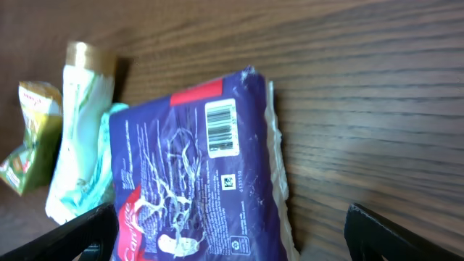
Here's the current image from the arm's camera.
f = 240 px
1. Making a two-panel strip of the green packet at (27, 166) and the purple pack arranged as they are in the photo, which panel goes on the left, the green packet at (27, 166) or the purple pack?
the green packet
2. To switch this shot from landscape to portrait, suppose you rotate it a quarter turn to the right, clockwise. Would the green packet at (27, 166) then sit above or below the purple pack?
above
